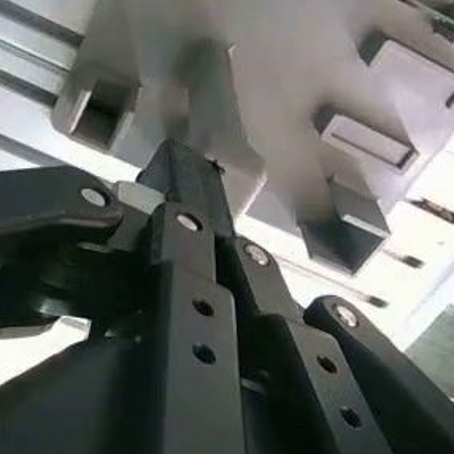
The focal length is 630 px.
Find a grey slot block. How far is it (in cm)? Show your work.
Pixel: (340, 242)
Opposite edges: (320, 263), (368, 197)
Apparent size = √((368 - 320)² + (263 - 197)²) = 82 px
True size ≈ 5.0 cm
Distance = focal length × true size / apparent size = 630 × 5.0 / 82 = 38.4 cm
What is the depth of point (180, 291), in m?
0.097
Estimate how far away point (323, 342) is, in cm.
10.3
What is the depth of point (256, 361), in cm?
10.6
